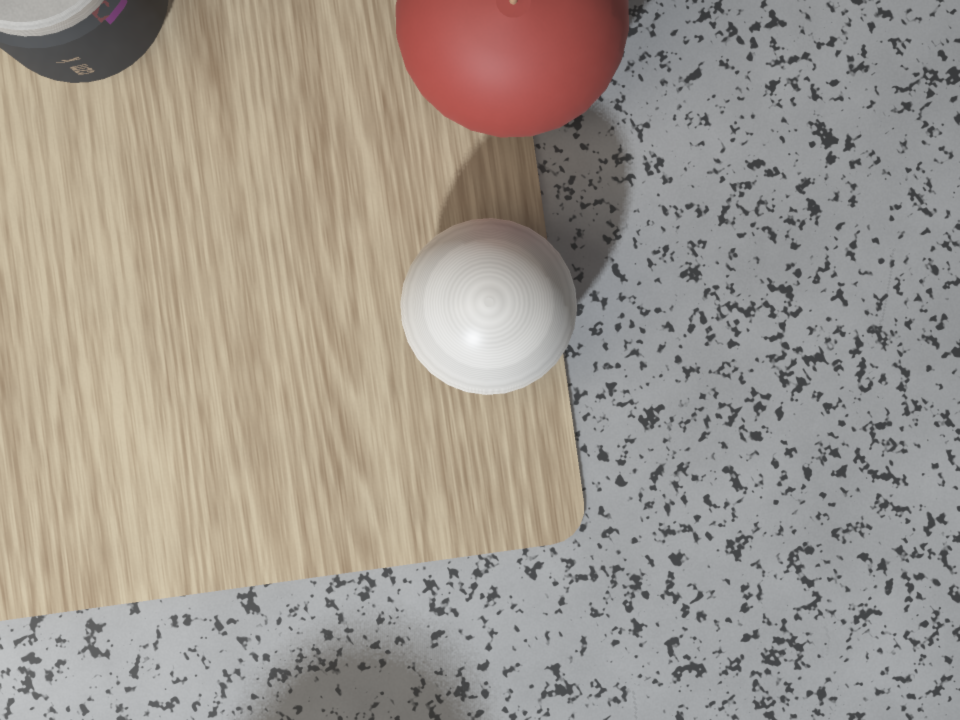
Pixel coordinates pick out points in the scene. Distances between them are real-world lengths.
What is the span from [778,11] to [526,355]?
0.15 metres

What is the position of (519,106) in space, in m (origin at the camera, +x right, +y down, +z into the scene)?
(0.012, -0.079, 0.704)

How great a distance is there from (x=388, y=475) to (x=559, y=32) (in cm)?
16.2

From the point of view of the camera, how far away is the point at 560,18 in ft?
2.27

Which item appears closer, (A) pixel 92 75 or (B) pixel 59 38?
(B) pixel 59 38

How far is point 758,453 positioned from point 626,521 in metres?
0.05

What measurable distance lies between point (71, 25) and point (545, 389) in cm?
19.8

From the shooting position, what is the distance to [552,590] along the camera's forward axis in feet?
2.49

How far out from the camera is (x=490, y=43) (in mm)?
693

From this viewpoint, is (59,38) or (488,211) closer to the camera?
(59,38)

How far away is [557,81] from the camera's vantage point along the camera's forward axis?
70.1cm

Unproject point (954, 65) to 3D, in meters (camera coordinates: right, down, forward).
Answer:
(0.159, -0.099, 0.762)

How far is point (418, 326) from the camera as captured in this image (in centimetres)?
71.3

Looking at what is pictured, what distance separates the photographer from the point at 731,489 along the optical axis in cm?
75.8

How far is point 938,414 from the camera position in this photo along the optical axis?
0.76 metres

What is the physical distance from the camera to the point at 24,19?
66.3cm

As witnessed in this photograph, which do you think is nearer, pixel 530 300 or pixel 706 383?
pixel 530 300

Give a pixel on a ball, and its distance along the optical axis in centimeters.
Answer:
(488, 306), 70.1 centimeters
